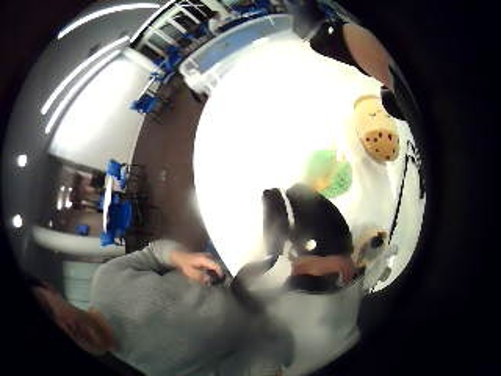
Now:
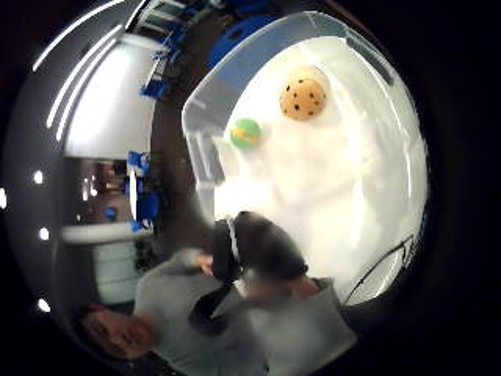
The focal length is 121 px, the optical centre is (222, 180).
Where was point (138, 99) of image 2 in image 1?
[128, 112]
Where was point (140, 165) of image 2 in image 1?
[119, 176]
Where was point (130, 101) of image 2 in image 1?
[120, 113]
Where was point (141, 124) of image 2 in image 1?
[127, 138]
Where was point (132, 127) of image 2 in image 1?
[117, 139]
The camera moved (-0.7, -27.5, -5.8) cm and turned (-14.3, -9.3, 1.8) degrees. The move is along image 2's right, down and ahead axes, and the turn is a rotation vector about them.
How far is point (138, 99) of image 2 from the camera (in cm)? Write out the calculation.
Match in image 1: (128, 112)
Lens distortion: too large to triangulate
Depth by eye ≈ 303.4 cm
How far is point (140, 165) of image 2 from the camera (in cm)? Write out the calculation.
Match in image 1: (119, 176)
Lens distortion: too large to triangulate
Depth by eye ≈ 254.0 cm
